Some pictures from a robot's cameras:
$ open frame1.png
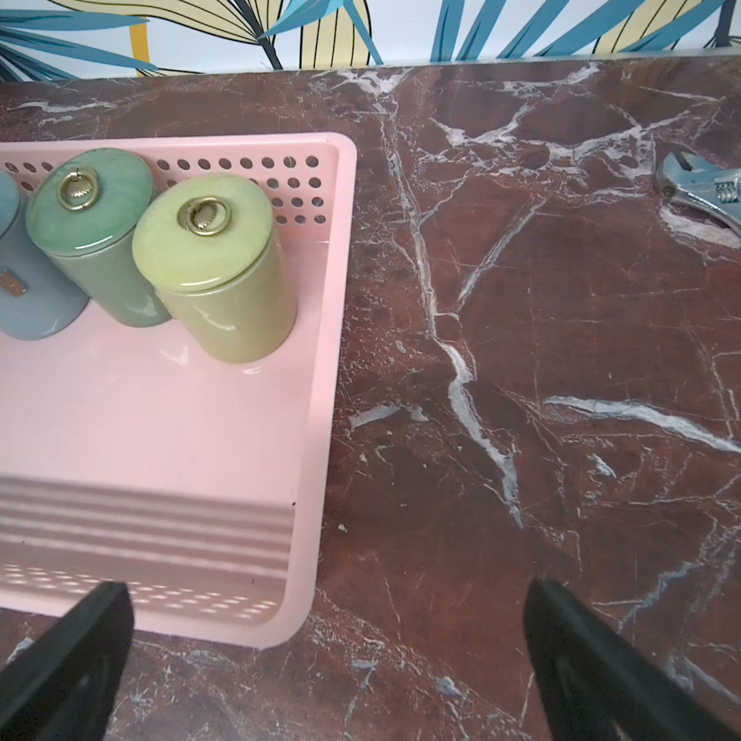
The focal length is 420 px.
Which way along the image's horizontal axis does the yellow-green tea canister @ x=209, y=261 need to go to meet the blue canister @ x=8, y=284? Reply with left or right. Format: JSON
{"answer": "left"}
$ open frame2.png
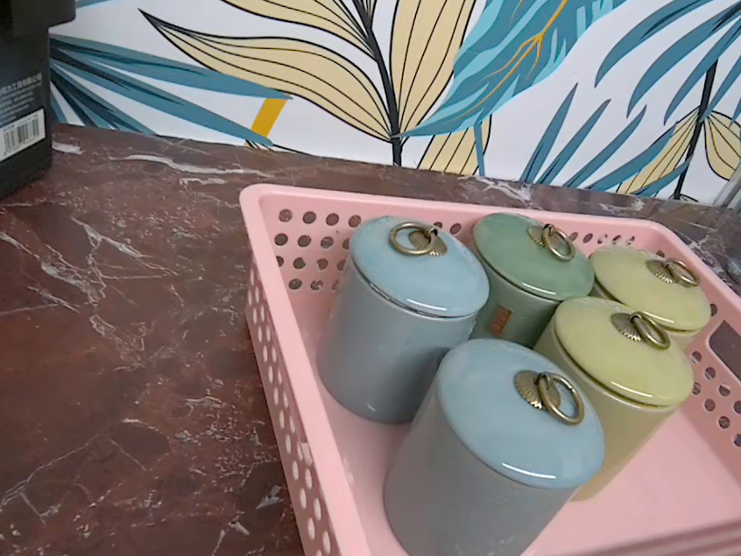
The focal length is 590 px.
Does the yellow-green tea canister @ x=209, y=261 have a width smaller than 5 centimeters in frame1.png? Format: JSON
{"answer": false}
